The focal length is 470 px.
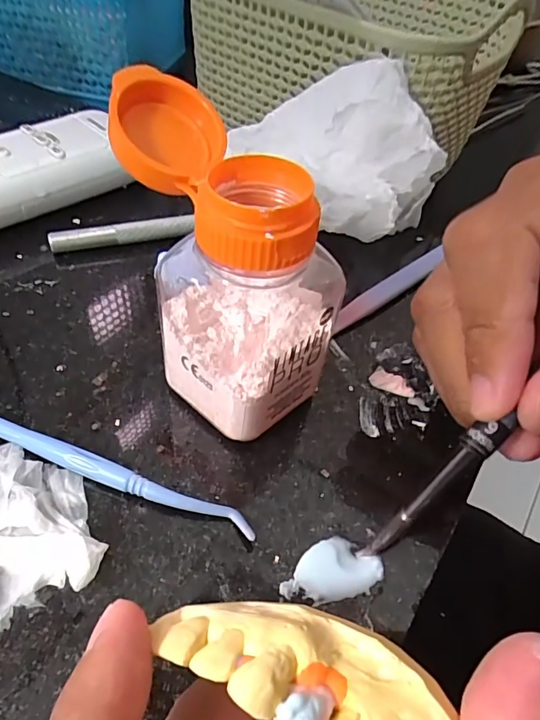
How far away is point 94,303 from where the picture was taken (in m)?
0.187

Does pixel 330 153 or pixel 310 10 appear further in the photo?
pixel 310 10

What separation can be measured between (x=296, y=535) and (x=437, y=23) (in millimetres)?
317

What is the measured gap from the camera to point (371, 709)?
0.220 feet

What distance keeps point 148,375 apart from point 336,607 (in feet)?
0.320

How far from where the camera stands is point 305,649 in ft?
0.229

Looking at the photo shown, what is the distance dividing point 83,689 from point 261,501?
79 millimetres

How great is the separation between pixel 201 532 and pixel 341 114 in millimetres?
187

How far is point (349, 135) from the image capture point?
224 millimetres

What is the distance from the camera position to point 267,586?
11.5 centimetres

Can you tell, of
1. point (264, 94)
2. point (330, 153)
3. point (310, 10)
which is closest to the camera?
point (330, 153)

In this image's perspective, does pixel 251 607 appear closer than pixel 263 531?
Yes

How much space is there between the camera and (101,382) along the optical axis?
6.23 inches

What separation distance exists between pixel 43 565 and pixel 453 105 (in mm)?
269

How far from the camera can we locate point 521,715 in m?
0.064

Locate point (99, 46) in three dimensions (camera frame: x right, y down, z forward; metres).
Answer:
(-0.112, -0.195, 0.339)

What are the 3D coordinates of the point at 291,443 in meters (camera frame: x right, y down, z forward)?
(0.007, 0.029, 0.150)

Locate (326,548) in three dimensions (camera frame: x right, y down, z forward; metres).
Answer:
(0.016, 0.053, 0.124)

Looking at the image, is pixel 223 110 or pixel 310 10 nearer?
pixel 310 10

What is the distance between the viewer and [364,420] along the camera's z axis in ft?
0.524

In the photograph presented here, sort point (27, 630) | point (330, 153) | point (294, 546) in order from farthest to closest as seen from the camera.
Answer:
1. point (330, 153)
2. point (294, 546)
3. point (27, 630)

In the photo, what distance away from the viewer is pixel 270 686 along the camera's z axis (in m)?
0.063

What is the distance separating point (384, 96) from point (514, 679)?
0.712ft
